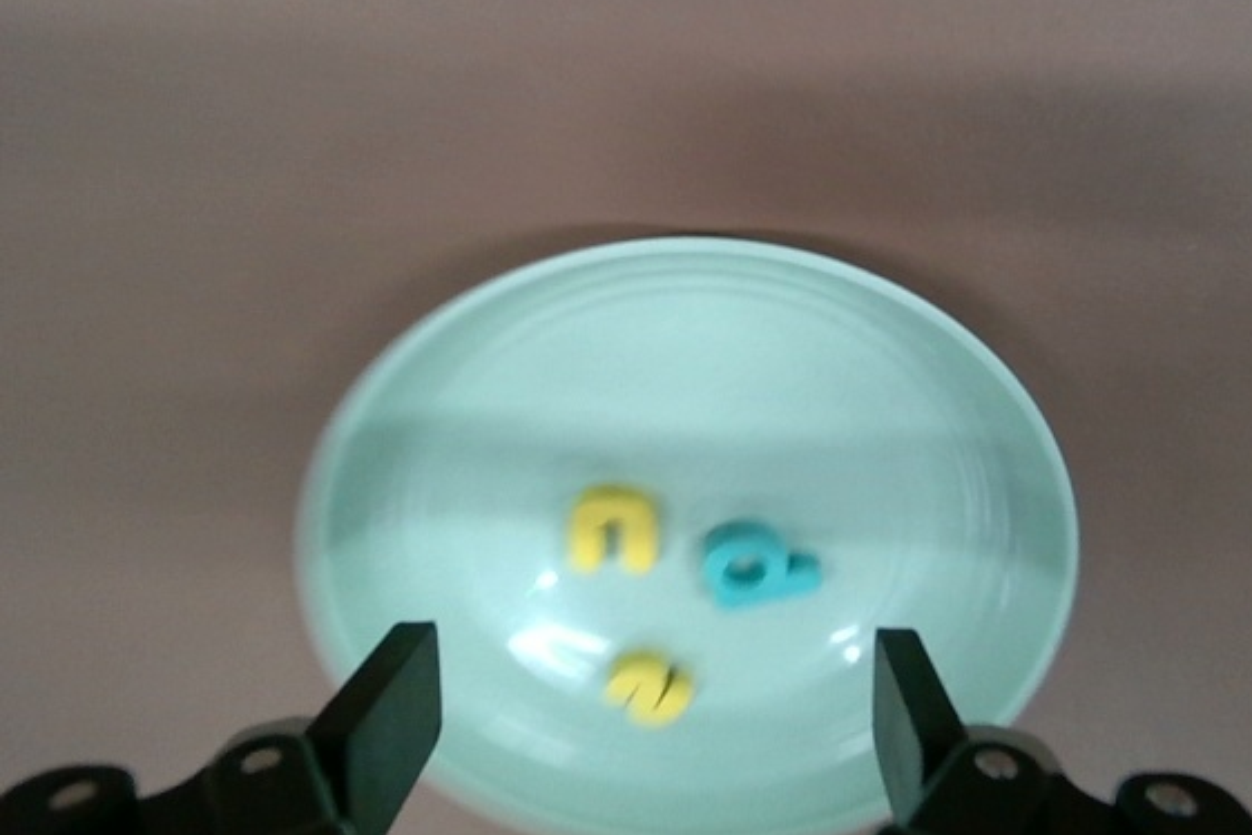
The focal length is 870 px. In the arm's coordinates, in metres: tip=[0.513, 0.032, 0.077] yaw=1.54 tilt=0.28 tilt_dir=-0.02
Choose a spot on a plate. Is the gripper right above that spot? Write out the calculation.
Plate: pixel (657, 472)
Going straight down, the gripper lands at: (675, 456)
Gap right in the picture ~ -0.005 m
Gap up in the picture ~ -0.005 m
Picture right, in the arm's axes = (cos(yaw), sin(yaw)) = (cos(1.54), sin(1.54)) = (0.031, 1.000)
Picture up, in the arm's axes = (-sin(yaw), cos(yaw)) = (-1.000, 0.031)
Move = gap right * picture right + gap up * picture up = -0.005 * (0.031, 1.000) + (-0.005) * (-1.000, 0.031) = (0.005, -0.005) m
Target = tip + move = (0.513, 0.032) + (0.005, -0.005) = (0.518, 0.027) m
Distance to move = sqrt(0.005**2 + (-0.005)**2) = 0.007 m
Lined up (within 0.02 m)? 0.007 < 0.02, so yes
